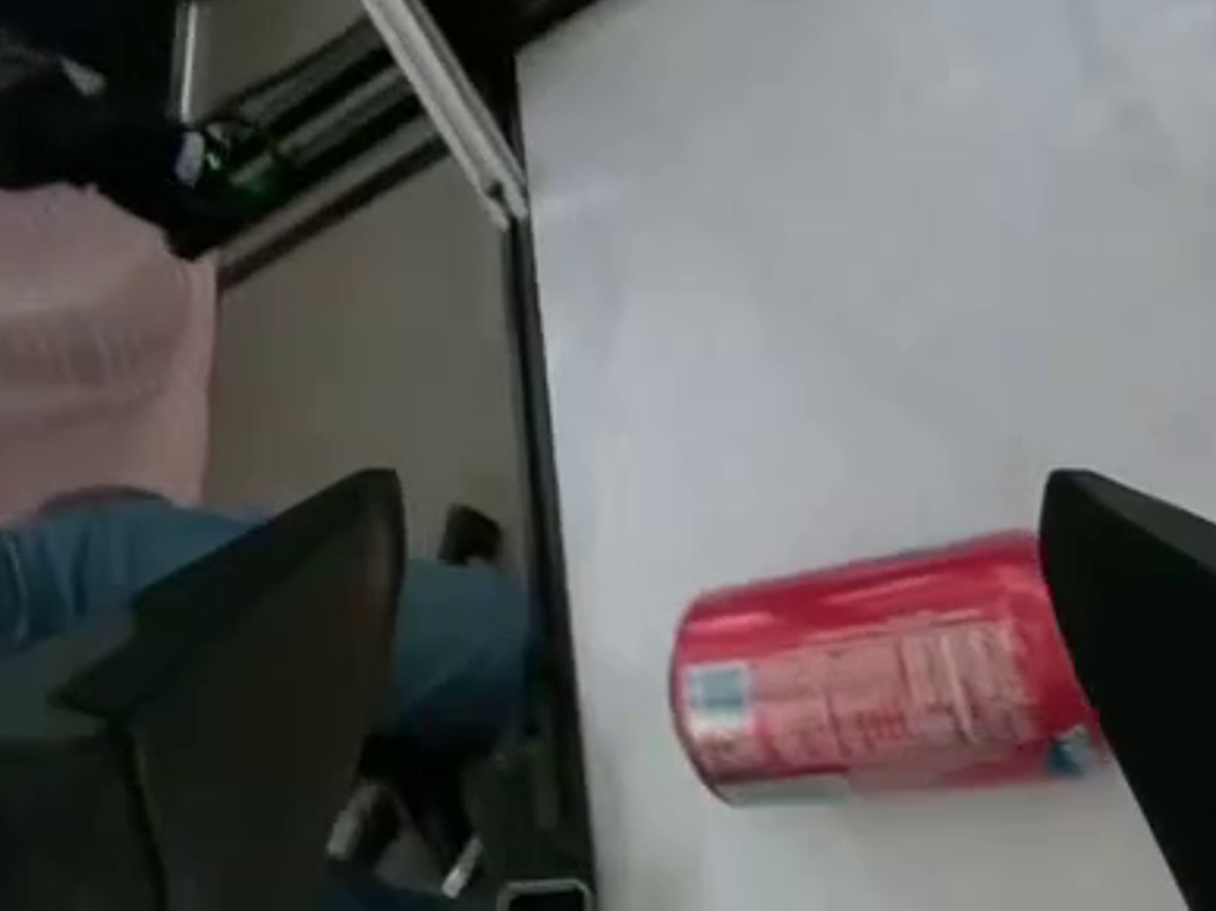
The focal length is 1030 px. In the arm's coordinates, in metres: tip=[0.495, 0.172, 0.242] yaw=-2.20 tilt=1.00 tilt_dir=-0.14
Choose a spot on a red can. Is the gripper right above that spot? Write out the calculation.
Red can: pixel (875, 673)
Going straight down, the gripper lands at: (1195, 735)
Offset right in the picture ≈ -0.060 m
Offset up in the picture ≈ 0.013 m
Picture right, in the arm's axes = (cos(yaw), sin(yaw)) = (cos(-2.20), sin(-2.20)) = (-0.589, -0.808)
Picture up, in the arm's axes = (-sin(yaw), cos(yaw)) = (0.808, -0.589)
Move = offset right × picture right + offset up × picture up = -0.060 × (-0.589, -0.808) + 0.013 × (0.808, -0.589) = (0.046, 0.041) m
Goal = tip + move = (0.495, 0.172) + (0.046, 0.041) = (0.541, 0.213) m
Distance to move = √(0.046² + 0.041²) = 0.062 m
Lined up (within 0.02 m)? 0.062 ≥ 0.02, so no
